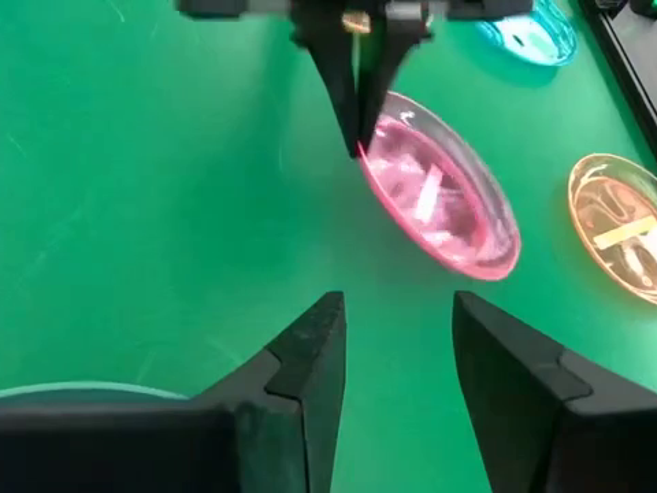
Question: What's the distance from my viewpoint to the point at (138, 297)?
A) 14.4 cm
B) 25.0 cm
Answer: B) 25.0 cm

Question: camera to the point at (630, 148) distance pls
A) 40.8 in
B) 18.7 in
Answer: B) 18.7 in

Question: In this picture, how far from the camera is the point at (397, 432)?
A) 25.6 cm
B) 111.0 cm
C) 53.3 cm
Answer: A) 25.6 cm

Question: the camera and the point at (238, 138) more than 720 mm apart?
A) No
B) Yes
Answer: A) No

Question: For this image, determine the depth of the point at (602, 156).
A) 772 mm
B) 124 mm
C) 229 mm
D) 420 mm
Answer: D) 420 mm

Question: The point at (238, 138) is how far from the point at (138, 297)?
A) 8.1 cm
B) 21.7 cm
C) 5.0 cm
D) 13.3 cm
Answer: D) 13.3 cm

